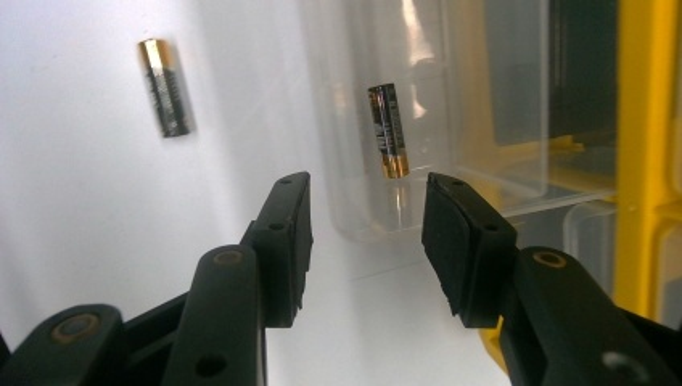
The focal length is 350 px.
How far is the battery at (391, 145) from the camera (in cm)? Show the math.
True size ≈ 5.2 cm
Endpoints: (380, 86), (397, 178)
Size in the image = √((397 - 380)² + (178 - 86)²) = 94 px
Distance = focal length × true size / size in the image = 350 × 5.2 / 94 = 19.4 cm
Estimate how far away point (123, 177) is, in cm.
19.7
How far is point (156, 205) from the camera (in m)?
0.204
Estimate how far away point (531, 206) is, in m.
0.132
